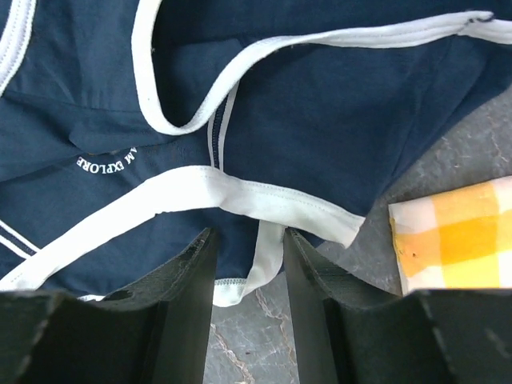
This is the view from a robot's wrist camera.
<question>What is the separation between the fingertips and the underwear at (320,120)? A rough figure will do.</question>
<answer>0.06 m.</answer>
